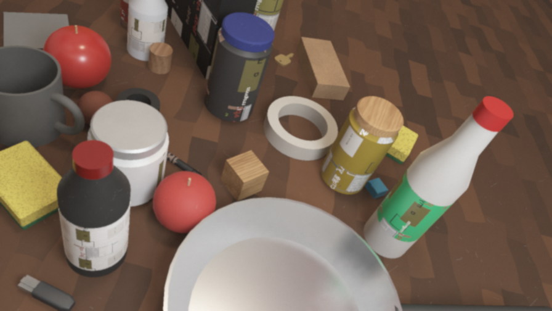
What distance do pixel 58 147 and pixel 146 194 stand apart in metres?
0.13

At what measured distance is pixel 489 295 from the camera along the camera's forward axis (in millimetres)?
552

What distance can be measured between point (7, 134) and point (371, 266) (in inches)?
16.97

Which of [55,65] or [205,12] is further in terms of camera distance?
[205,12]

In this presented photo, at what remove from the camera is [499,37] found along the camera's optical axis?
42.72 inches

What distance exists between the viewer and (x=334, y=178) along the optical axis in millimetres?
578

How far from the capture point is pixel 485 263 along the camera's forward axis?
1.919 feet

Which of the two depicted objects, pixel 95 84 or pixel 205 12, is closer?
pixel 95 84

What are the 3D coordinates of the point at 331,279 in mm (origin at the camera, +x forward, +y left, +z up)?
(500, -63, -141)

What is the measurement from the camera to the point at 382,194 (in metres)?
0.61

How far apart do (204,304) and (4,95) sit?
0.29 m

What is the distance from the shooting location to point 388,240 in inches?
20.68

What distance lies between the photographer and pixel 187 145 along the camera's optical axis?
57.7 cm

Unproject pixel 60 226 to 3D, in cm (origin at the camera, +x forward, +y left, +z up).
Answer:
(45.7, 22.5, -7.4)

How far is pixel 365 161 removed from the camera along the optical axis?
541 mm

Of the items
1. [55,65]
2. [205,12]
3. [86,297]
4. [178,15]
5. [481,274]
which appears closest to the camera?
[86,297]

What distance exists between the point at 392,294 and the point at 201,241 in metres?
0.21

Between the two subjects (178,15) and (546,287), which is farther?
(178,15)

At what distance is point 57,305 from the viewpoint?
396mm

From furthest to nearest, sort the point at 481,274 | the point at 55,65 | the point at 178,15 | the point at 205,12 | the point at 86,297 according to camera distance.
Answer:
the point at 178,15
the point at 205,12
the point at 481,274
the point at 55,65
the point at 86,297

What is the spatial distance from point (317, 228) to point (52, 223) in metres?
0.29

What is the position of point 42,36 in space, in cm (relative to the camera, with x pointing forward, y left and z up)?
(63.3, 33.6, 17.2)

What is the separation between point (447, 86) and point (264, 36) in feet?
1.55
